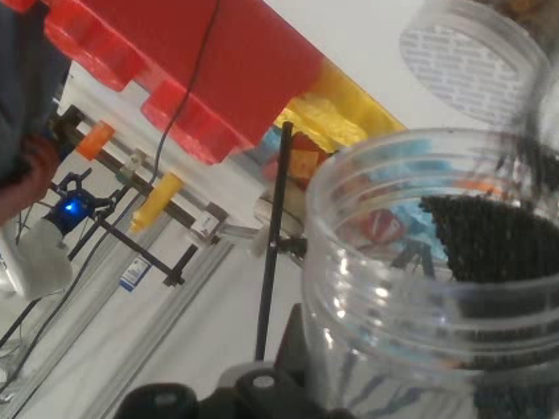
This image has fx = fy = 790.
1. Can you tell if the point at (x=284, y=173) is more than 200 centimetres away from the camera?
No
2. From where this photo was taken, how far away is the point at (x=150, y=302)? Measure in cm. Leave out the unit.
297.3
3. Checking: how far is the point at (x=45, y=161) from my camera right now? Measure in cm. Leave out the unit.
112.3
